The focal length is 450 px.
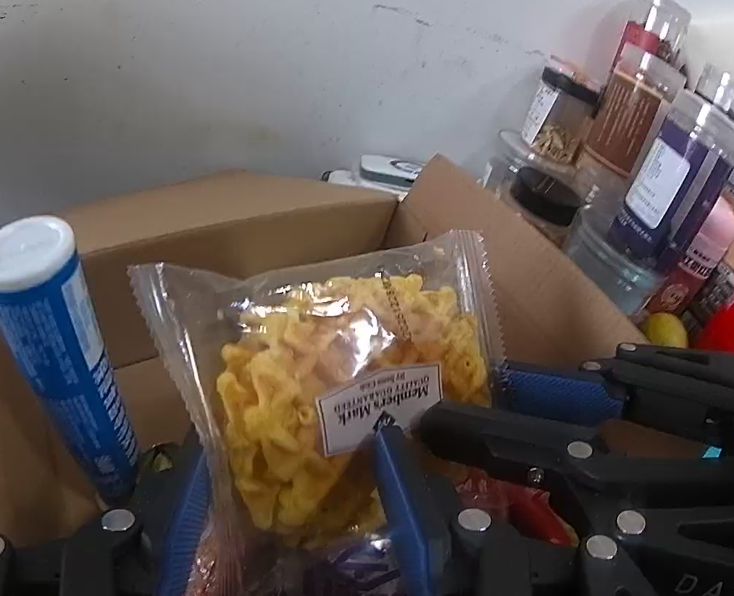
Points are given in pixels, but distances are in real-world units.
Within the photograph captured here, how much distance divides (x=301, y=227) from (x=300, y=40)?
23.9 centimetres

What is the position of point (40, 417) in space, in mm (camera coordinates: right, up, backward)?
(-166, -61, -178)

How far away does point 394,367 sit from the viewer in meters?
0.125

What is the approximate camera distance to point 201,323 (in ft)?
0.369

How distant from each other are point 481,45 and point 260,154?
0.254 m

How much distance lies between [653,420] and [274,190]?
0.262 meters

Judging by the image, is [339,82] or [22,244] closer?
[22,244]

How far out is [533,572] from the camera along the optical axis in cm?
6.6

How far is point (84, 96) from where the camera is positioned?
1.257 feet

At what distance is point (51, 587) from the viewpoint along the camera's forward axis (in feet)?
0.163

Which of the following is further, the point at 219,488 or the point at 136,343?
the point at 136,343

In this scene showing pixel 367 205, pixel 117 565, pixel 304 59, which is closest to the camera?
pixel 117 565

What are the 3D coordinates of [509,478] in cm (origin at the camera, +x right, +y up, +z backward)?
(3.9, -4.6, -10.6)

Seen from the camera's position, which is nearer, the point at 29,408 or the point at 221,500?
the point at 221,500

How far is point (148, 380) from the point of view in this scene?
225 mm

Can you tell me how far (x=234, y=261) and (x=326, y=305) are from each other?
0.390ft

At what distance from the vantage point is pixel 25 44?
328 millimetres

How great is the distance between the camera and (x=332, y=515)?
110 millimetres

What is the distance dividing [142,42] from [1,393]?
15.15 inches

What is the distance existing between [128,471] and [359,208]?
186mm

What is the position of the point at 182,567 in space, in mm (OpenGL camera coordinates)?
(-33, -52, -68)

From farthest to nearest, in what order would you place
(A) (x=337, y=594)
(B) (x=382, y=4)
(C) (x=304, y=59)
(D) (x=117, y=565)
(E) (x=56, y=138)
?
(E) (x=56, y=138), (C) (x=304, y=59), (B) (x=382, y=4), (A) (x=337, y=594), (D) (x=117, y=565)

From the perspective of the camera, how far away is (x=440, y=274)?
0.153 meters
